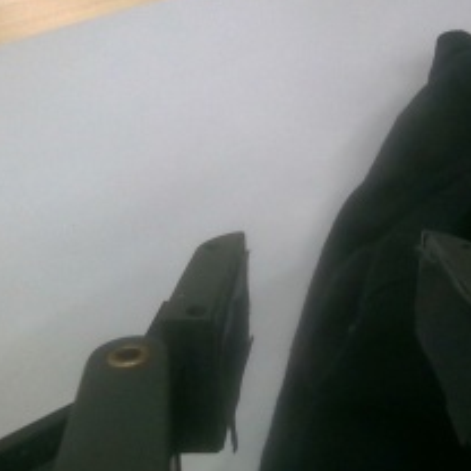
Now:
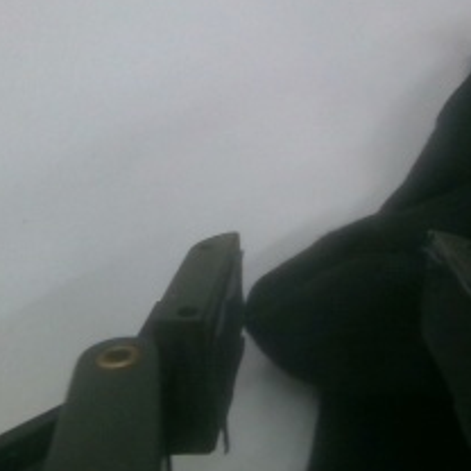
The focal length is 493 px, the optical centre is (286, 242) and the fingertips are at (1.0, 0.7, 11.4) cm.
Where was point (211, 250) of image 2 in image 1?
[217, 249]
